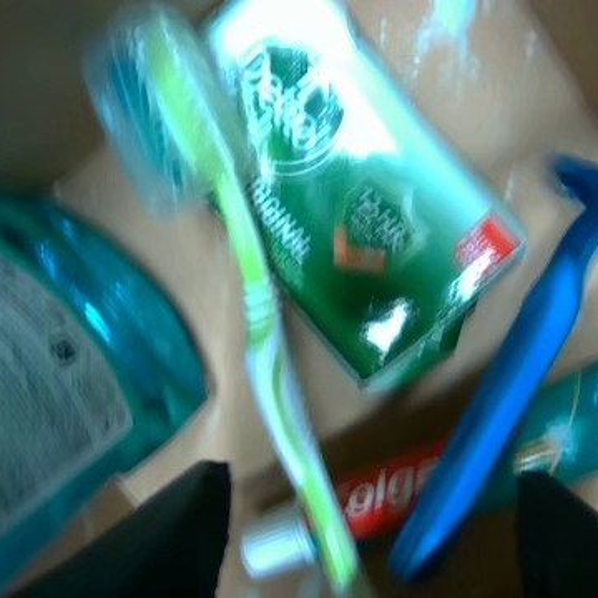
(1) Horizontal alignment with the teal bottle @ column 24, row 381 requires moving which way, left or right?
Solution: left
(2) From where this photo was taken, how far away is the teal bottle @ column 24, row 381 in centimetres? Round it. Just the number.
Solution: 10
